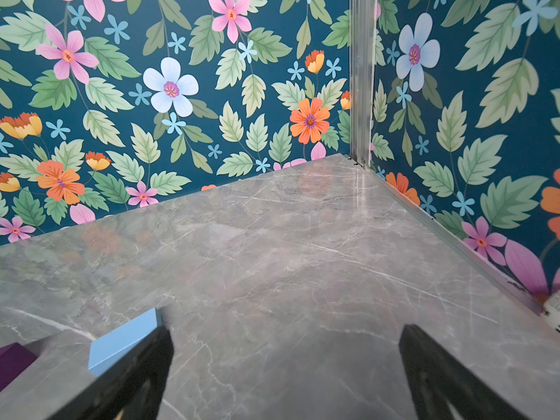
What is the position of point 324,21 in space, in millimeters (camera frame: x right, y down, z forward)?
(79, -313, 416)

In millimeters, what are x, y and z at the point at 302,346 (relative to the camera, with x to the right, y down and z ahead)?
(20, 113, 212)

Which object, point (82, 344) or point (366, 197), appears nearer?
point (82, 344)

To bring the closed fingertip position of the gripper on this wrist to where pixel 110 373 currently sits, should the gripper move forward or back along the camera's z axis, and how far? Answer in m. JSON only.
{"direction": "back", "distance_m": 0.029}

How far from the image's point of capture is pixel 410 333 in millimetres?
90

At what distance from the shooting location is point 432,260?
26.7 centimetres

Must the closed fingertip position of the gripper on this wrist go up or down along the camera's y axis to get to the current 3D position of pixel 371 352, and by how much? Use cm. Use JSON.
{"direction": "down", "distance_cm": 6.1}

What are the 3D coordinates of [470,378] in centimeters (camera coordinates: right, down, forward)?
(5.4, 4.4, 6.8)

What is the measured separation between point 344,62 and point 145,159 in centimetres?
42.0

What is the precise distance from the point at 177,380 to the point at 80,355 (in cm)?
11.7

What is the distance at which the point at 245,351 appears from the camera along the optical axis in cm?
21.5

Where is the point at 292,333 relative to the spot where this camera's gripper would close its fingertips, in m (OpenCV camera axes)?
(0.009, 0.058, 0.126)

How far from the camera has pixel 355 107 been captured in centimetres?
48.3

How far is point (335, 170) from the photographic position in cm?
47.0

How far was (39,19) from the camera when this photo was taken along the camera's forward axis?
32.6 cm

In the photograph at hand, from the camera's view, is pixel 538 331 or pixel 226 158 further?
pixel 226 158

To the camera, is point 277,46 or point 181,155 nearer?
point 277,46

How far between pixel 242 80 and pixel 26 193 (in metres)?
0.441

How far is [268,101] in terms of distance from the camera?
450 mm

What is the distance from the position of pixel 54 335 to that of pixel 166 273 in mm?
125

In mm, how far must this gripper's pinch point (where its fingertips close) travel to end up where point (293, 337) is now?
138

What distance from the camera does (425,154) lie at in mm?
362

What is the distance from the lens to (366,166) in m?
0.512

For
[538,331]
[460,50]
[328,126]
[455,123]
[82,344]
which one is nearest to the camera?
[538,331]

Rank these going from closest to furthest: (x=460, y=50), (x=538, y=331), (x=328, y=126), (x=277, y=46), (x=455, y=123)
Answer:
(x=538, y=331) → (x=460, y=50) → (x=455, y=123) → (x=277, y=46) → (x=328, y=126)

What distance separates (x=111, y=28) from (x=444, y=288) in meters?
0.548

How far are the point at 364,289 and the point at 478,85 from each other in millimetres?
247
